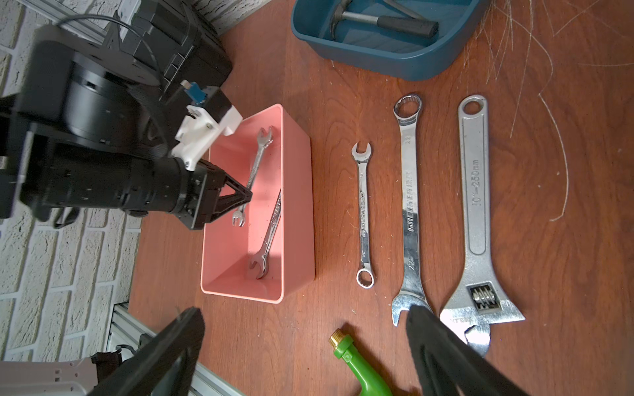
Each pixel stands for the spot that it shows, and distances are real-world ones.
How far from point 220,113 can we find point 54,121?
0.137 metres

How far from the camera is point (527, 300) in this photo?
200mm

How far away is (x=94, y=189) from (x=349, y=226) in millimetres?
267

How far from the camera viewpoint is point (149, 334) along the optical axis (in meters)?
0.552

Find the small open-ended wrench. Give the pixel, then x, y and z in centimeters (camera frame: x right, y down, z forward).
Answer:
(257, 160), at (-8.5, -5.3, 36.5)

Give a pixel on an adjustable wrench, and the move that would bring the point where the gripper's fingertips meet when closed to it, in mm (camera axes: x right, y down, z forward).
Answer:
[475,205], offset (168, -41, 130)

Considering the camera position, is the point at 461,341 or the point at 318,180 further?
the point at 318,180

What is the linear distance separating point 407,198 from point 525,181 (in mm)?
105

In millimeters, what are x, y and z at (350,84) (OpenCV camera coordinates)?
(64, -156, 336)

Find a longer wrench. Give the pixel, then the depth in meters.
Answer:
[410,205], 0.258 meters

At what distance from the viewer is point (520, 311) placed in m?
0.201

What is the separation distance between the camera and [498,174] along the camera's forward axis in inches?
8.81

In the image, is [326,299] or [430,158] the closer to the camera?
[430,158]

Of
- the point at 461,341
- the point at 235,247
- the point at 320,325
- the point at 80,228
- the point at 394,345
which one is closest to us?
the point at 461,341

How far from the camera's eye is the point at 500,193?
0.725 ft

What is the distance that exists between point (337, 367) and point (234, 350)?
199mm

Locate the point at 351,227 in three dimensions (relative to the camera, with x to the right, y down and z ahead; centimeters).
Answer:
(5.8, 4.0, 30.0)

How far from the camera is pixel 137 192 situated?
0.712ft

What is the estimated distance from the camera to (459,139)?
0.247 meters

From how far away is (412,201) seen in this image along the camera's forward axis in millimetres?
257
